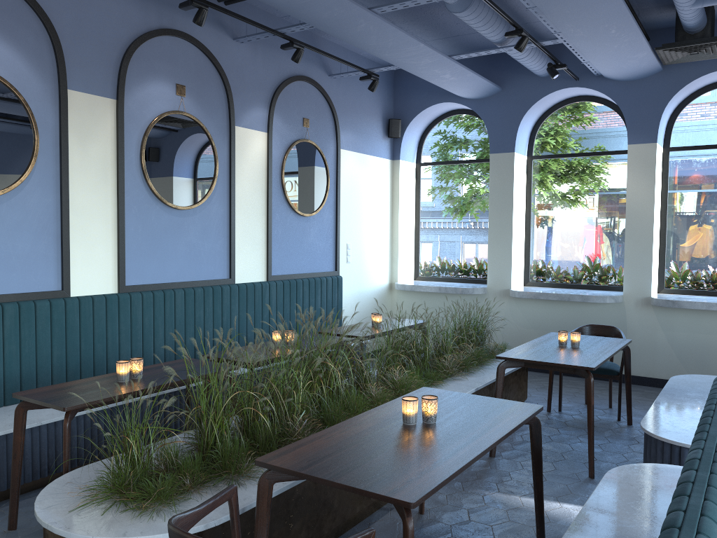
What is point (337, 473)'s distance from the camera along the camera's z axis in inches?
89.7

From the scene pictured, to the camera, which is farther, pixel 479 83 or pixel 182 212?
pixel 479 83

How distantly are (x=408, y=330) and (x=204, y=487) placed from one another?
2.18 meters

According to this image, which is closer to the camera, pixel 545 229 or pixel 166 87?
pixel 166 87

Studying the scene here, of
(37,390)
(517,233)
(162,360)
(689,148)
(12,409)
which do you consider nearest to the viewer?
(37,390)

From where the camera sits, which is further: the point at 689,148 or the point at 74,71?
the point at 689,148

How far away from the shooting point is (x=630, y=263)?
6956 mm

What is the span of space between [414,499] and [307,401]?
1757 millimetres

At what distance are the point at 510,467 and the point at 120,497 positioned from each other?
2746 millimetres

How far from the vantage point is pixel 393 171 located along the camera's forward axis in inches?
337

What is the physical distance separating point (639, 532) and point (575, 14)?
3907 millimetres

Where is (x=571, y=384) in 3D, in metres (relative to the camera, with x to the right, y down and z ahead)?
(2.37, 1.29, 6.92)

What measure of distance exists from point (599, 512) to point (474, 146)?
21.0 ft

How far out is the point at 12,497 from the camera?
338cm

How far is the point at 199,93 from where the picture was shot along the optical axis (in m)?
5.62

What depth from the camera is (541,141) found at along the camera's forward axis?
794 centimetres

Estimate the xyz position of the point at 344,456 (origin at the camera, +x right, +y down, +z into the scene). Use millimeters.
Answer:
(-54, 740, 2454)

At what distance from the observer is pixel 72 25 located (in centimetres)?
457

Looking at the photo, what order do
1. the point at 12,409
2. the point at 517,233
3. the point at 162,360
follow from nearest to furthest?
the point at 12,409 < the point at 162,360 < the point at 517,233

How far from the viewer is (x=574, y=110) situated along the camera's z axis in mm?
7704

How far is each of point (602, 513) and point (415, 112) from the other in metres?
6.51

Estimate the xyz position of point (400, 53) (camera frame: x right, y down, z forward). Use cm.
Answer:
(40, -207, 597)

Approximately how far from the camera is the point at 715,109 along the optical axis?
22.6ft
